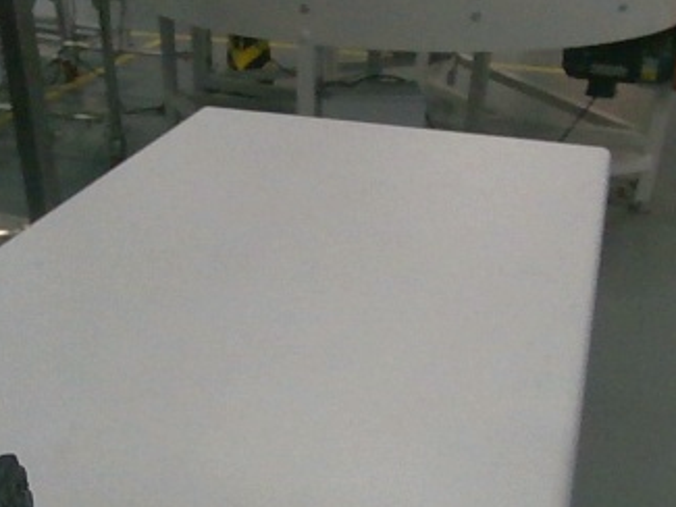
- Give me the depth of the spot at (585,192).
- approximately 83.6 cm
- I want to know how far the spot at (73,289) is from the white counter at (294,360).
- approximately 20.2 cm
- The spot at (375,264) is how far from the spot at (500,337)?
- approximately 13.8 cm
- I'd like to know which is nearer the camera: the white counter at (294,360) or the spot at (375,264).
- the white counter at (294,360)
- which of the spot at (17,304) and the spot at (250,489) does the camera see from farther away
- the spot at (17,304)
